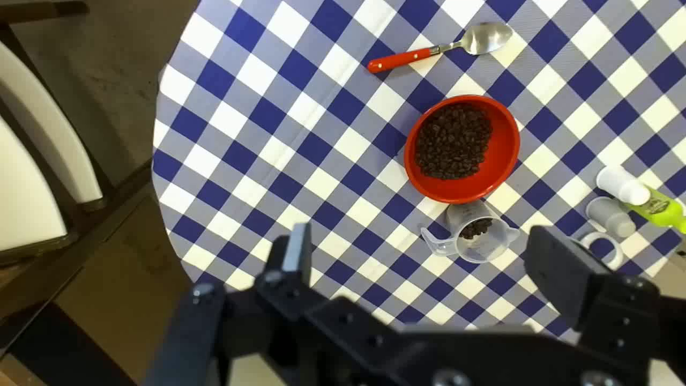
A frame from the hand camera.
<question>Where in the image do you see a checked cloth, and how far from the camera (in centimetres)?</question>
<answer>(321, 185), 63.6 cm</answer>
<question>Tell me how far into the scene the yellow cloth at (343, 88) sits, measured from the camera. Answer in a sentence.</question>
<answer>I can't tell, because I don't see any yellow cloth.</answer>
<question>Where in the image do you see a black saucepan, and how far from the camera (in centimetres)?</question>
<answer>I can't find the black saucepan in this picture.</answer>
